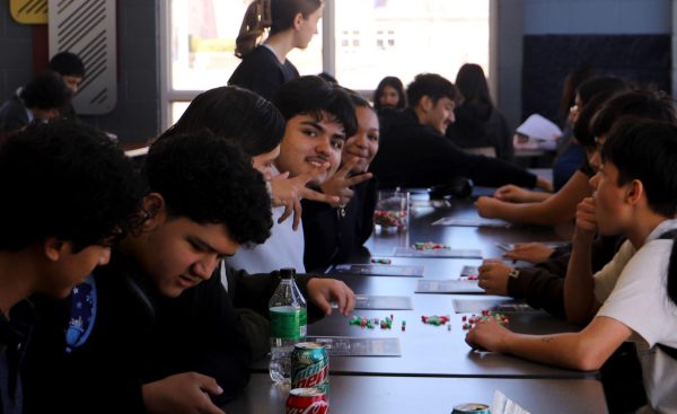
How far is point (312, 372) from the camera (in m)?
1.788
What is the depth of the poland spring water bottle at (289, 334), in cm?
208.0
